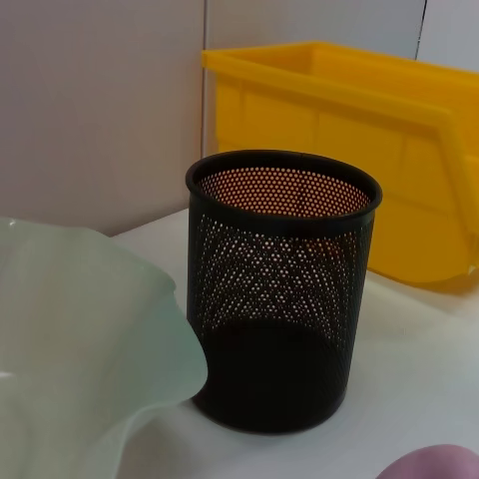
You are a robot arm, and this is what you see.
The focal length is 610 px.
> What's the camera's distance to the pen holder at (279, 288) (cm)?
24
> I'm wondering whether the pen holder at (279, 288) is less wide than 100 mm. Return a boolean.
true
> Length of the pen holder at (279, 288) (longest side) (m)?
0.13
